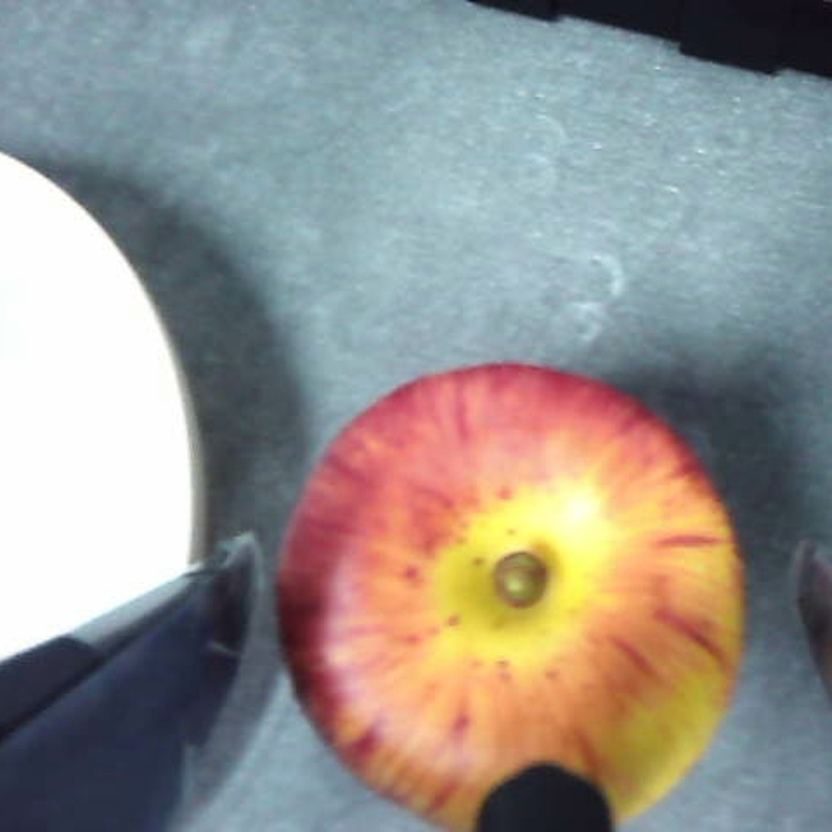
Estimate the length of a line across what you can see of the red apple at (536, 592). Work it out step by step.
Real span ~ 6.2 cm
Endpoints: (280, 609), (739, 580)
Apparent span = sqrt((739 - 280)**2 + (609 - 580)**2) = 460 px
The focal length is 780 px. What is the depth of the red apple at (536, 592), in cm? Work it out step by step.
Depth = focal length * real span / apparent span = 780 * 6.2 / 460 = 10.5 cm
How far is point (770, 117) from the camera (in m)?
0.185
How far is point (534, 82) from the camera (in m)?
0.196
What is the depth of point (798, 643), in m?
0.155
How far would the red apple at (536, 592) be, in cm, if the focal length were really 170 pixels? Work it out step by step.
Depth = focal length * real span / apparent span = 170 * 6.2 / 460 = 2.3 cm
